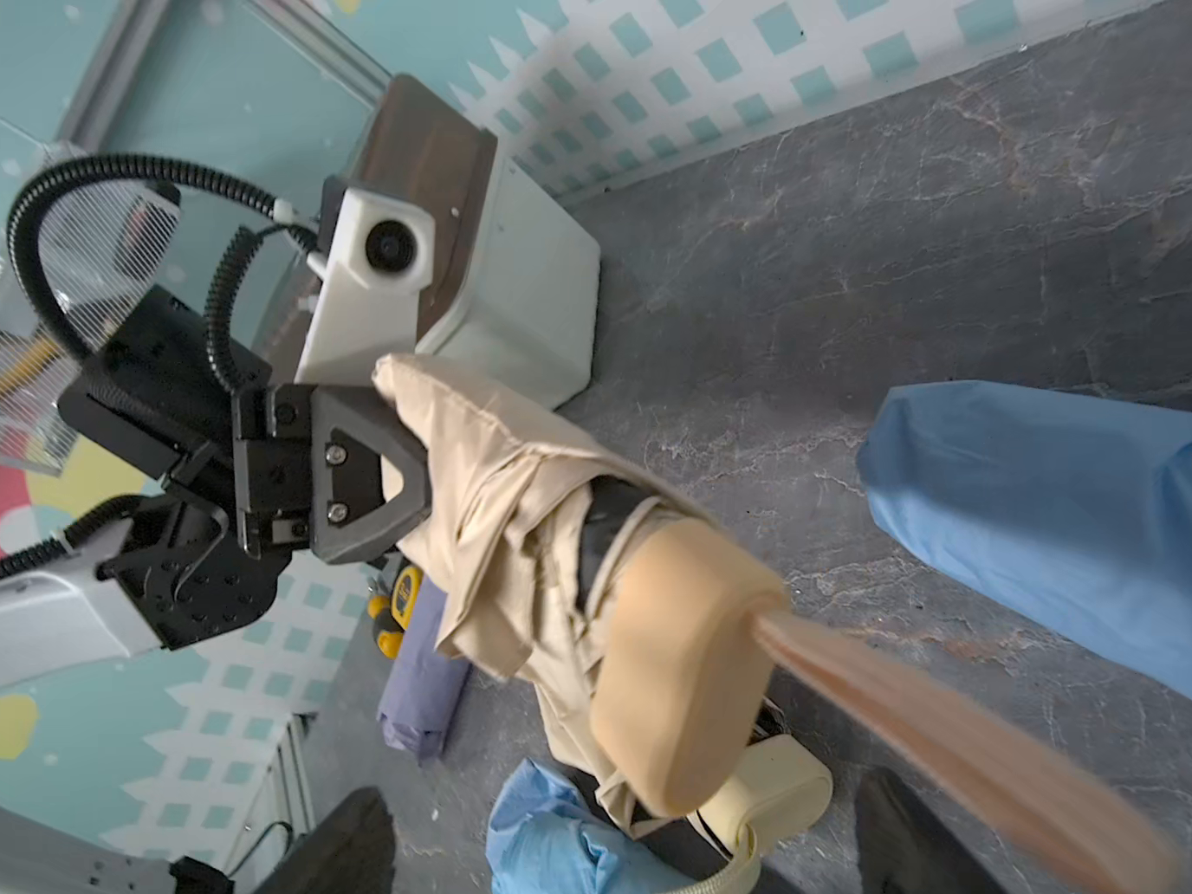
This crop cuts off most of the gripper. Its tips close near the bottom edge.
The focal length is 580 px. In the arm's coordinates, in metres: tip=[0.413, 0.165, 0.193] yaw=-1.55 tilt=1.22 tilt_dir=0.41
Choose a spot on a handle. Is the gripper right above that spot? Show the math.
Handle: at (674, 664)
Spot straight below the gripper: (993, 884)
Offset right in the picture ≈ 0.011 m (measured in the arm's xy plane; from this camera angle, the point appears left of the landing spot)
Offset up in the picture ≈ 0.024 m
Picture right, in the arm's axes = (cos(yaw), sin(yaw)) = (cos(-1.55), sin(-1.55)) = (0.021, -1.000)
Picture up, in the arm's axes = (-sin(yaw), cos(yaw)) = (1.000, 0.021)
Move = offset right × picture right + offset up × picture up = 0.011 × (0.021, -1.000) + 0.024 × (1.000, 0.021) = (0.024, -0.010) m
New position = tip + move = (0.413, 0.165) + (0.024, -0.010) = (0.437, 0.155) m
Distance to move = √(0.024² + (-0.010)²) = 0.026 m
Lined up (within 0.02 m)? 0.026 ≥ 0.02, so no
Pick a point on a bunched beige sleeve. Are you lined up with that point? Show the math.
Bunched beige sleeve: at (495, 466)
Spot straight below the gripper: (993, 884)
Offset right in the picture ≈ -0.024 m
Offset up in the picture ≈ 0.074 m
Picture right, in the arm's axes = (cos(yaw), sin(yaw)) = (cos(-1.55), sin(-1.55)) = (0.021, -1.000)
Picture up, in the arm's axes = (-sin(yaw), cos(yaw)) = (1.000, 0.021)
Move = offset right × picture right + offset up × picture up = -0.024 × (0.021, -1.000) + 0.074 × (1.000, 0.021) = (0.073, 0.026) m
New position = tip + move = (0.413, 0.165) + (0.073, 0.026) = (0.486, 0.191) m
Distance to move = √(0.073² + 0.026²) = 0.077 m
Lined up (within 0.02 m)? 0.077 ≥ 0.02, so no
